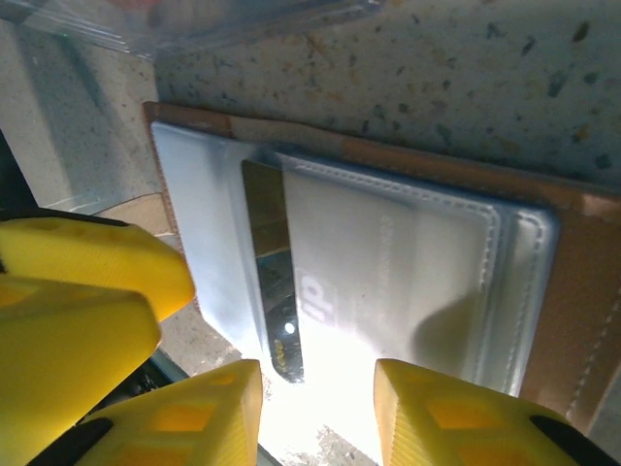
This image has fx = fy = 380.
Comparing how far point (21, 258) and point (604, 361) are from the camera, the farther is point (21, 258).
In terms of distance to the camera, between point (488, 425) and point (76, 261) the larger belongs to point (76, 261).
The camera is separated from point (324, 84) by 8.7 centimeters.
The actual distance between point (289, 19) and point (324, 84) is close to 1.7 centimeters.
